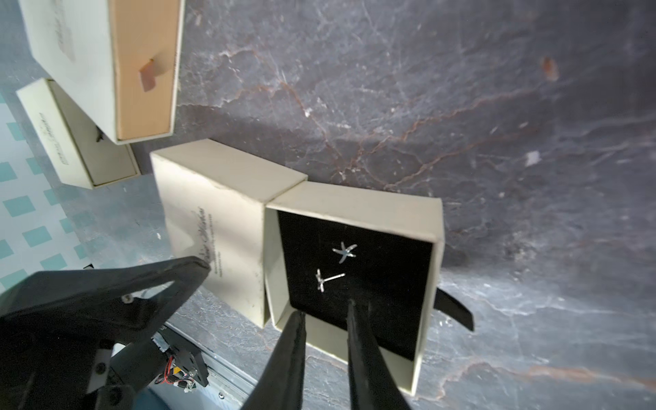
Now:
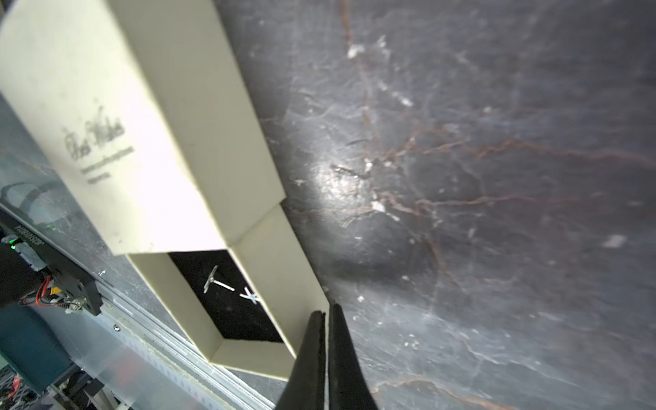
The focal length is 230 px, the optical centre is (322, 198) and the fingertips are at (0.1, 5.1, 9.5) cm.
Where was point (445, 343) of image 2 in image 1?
[471, 309]
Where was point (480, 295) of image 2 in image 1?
[469, 247]
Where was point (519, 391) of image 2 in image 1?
[568, 342]
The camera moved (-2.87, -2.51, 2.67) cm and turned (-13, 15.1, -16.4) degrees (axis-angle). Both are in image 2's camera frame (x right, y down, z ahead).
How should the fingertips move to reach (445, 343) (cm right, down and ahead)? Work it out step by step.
Same point in image 1: (471, 309)
Lens distortion: small
With the camera's turn undone = (471, 309) rotated by (13, -15.1, 16.4) degrees = (365, 265)
Disparity in x = 365 - 445 = -80 px
Pixels from centre = 365 - 322 = 43 px
Depth = (focal length * move right - pixels from centre * move ahead) / disparity = (230 * (-2.87) - 43 * 2.67) / (-80) = (-660.1 - 114.81) / (-80) = -774.91 / (-80) = 9.7 cm
Right of the camera: about 5.2 cm
Down from the camera: about 5.7 cm
Offset = (right, down, depth) - fingertips = (5.2, 5.7, 9.7) - (0.1, 5.1, 9.5) = (5.1, 0.6, 0.2) cm
Would the fingertips close on that exact spot? no
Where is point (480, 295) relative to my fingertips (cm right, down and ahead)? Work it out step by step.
Same point in image 1: (469, 247)
Lens distortion: small
With the camera's turn undone = (469, 247) rotated by (13, -15.1, 16.4) degrees = (382, 218)
Disparity in x = 382 - 480 = -98 px
Pixels from centre = 382 - 322 = 60 px
Depth = (focal length * move right - pixels from centre * move ahead) / disparity = (230 * (-2.87) - 60 * 2.67) / (-98) = (-660.1 - 160.2) / (-98) = -820.3 / (-98) = 8.4 cm
Right of the camera: about 5.8 cm
Down from the camera: about 3.3 cm
Offset = (right, down, depth) - fingertips = (5.8, 3.3, 8.4) - (0.1, 5.1, 9.5) = (5.7, -1.8, -1.1) cm
Would the fingertips close on that exact spot? no
